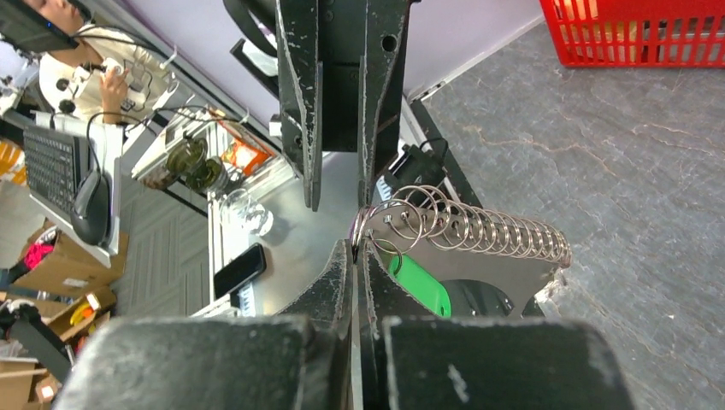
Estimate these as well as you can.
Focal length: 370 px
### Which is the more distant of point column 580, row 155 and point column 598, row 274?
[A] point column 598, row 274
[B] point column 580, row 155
B

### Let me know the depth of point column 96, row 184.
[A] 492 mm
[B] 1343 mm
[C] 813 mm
A

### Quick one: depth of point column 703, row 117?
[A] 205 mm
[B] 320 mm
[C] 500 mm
C

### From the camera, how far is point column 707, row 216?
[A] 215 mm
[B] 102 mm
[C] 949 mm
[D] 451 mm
D

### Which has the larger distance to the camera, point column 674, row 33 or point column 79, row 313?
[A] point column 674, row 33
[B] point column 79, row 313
B

